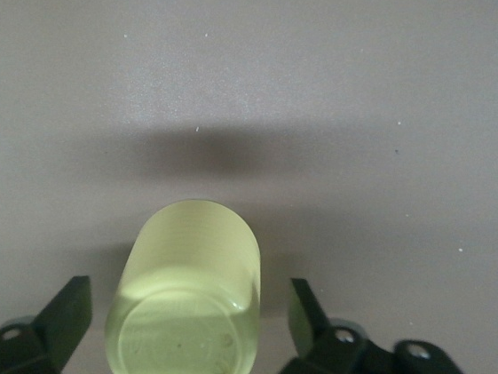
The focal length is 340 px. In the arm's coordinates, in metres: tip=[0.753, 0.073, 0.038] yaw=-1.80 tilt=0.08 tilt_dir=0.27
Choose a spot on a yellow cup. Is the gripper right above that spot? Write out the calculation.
Yellow cup: at (183, 316)
Where the gripper would land: (193, 287)
Error right in the picture ~ 0.000 m
Error up in the picture ~ 0.008 m, after correcting for the viewing angle (in raw pixels, the point is below the landing spot)
Picture right, in the arm's axes = (cos(yaw), sin(yaw)) = (cos(-1.80), sin(-1.80)) = (-0.227, -0.974)
Picture up, in the arm's axes = (-sin(yaw), cos(yaw)) = (0.974, -0.227)
Move = error right * picture right + error up * picture up = 0.000 * (-0.227, -0.974) + 0.008 * (0.974, -0.227) = (0.008, -0.002) m
Target = tip + move = (0.753, 0.073) + (0.008, -0.002) = (0.761, 0.071) m
Length of the move = sqrt(0.008**2 + (-0.002)**2) = 0.008 m
Lined up (within 0.02 m)? 0.008 < 0.02, so yes
